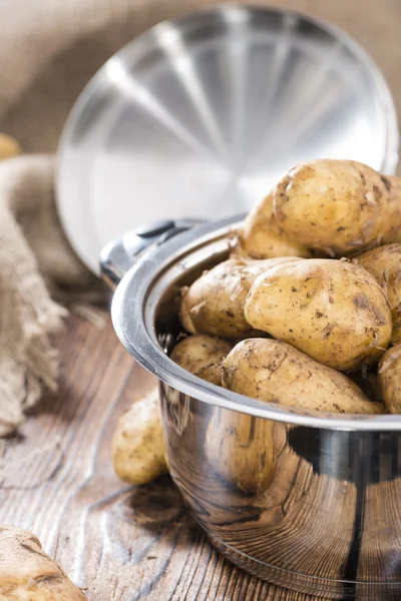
Measured from the camera, the pot handle at [137, 246] is 63.9 cm away.
The estimate for the length of the potato at [291, 379] is 6.9 cm.
The range from the camera to the potato at [291, 379] is 51.5 cm.
